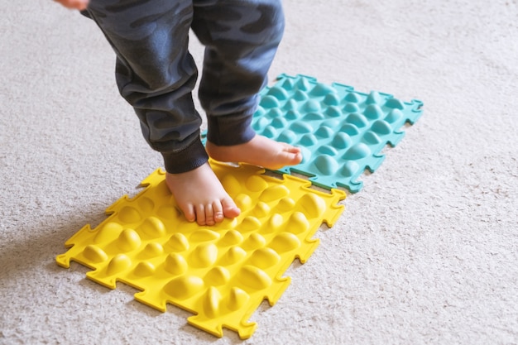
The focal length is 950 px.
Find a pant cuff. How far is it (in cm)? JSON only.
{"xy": [229, 130], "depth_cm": 120.1}
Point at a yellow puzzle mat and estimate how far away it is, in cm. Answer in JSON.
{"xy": [210, 251], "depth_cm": 109.8}
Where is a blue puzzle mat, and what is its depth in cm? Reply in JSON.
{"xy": [332, 127], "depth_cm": 131.2}
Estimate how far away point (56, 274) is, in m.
1.09
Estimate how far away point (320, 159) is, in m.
1.24
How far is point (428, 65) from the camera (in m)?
1.46
